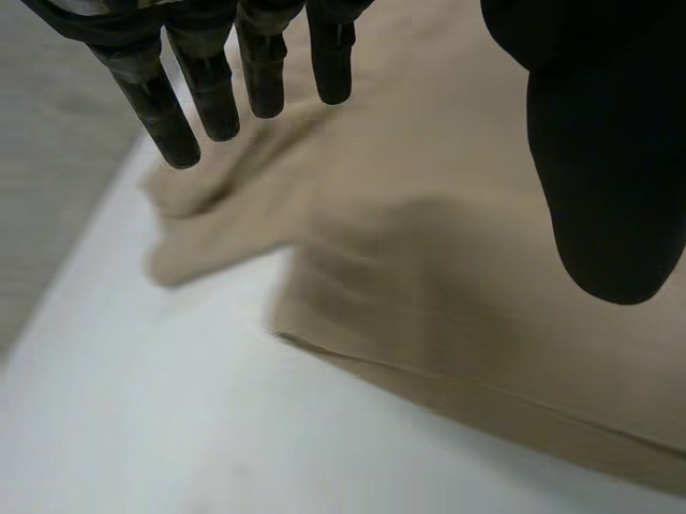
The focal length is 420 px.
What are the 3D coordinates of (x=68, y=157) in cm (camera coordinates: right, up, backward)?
(-43.9, 16.4, -66.3)

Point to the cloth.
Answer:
(449, 246)

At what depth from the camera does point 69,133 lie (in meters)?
0.659

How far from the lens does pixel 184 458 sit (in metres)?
0.295

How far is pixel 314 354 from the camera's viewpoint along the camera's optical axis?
264 millimetres

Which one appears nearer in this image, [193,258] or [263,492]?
[263,492]

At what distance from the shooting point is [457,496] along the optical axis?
182 mm

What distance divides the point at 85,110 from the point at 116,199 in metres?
0.147

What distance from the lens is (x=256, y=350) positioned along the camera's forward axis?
0.297 metres

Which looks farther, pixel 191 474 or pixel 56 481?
pixel 56 481

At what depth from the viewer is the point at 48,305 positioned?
26.02 inches

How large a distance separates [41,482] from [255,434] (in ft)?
1.003

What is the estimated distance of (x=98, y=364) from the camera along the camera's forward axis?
1.480 ft

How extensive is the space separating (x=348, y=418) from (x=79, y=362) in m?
0.402

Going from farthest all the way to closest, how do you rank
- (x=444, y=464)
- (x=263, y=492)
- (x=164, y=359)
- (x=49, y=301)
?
(x=49, y=301) > (x=164, y=359) > (x=263, y=492) > (x=444, y=464)

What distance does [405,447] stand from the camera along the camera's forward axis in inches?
8.05

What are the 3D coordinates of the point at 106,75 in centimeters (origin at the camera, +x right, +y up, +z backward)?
(-38.8, 30.3, -68.2)

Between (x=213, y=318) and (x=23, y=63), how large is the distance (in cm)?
55.6
